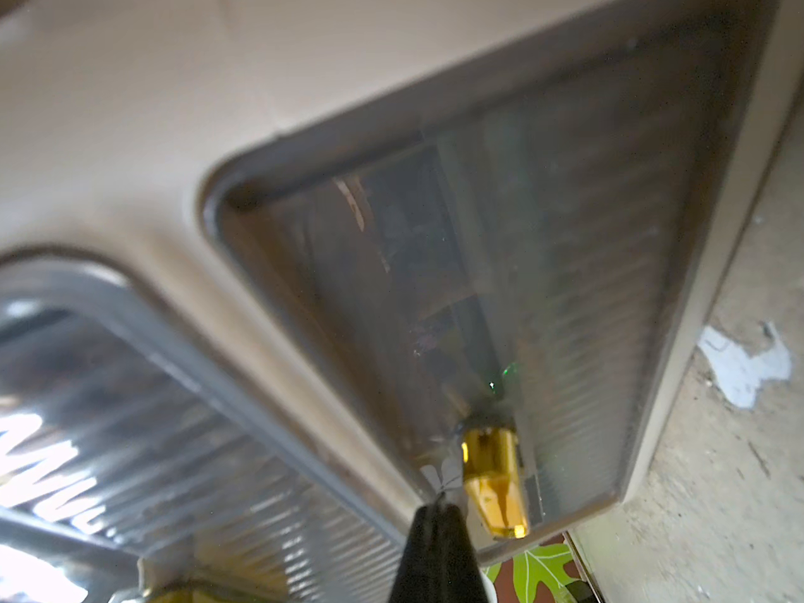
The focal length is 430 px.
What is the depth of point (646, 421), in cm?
13.2
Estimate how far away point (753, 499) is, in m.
0.116
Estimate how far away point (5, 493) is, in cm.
6.1
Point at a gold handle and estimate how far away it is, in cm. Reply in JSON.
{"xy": [492, 480], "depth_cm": 9.7}
